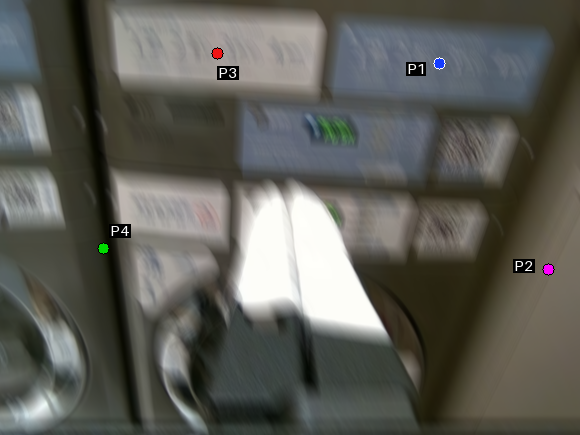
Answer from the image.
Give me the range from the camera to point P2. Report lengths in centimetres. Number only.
72.4
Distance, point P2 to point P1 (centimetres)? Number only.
42.5
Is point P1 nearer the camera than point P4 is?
Yes
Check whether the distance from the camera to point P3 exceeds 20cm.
Yes
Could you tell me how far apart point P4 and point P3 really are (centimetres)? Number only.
43.0
